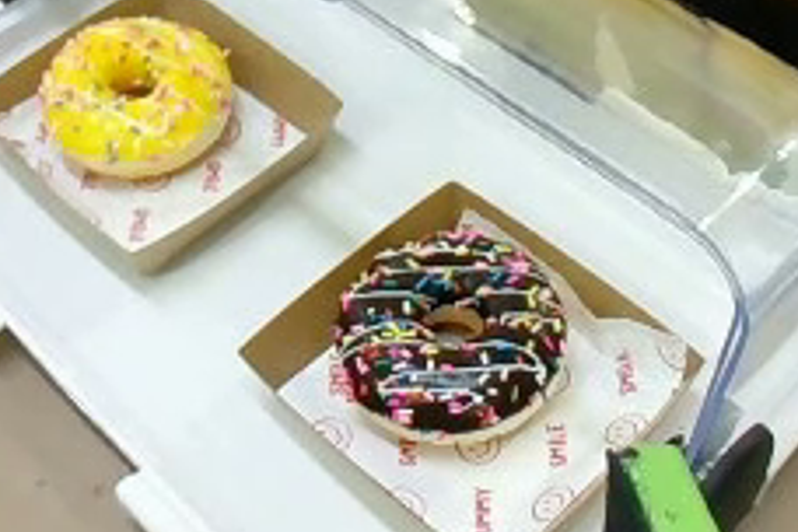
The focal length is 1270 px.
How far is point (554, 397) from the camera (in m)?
0.488
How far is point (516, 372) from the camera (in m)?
0.482
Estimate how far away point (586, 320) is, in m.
0.512
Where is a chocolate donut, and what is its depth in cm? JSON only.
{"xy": [456, 327], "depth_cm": 49.2}
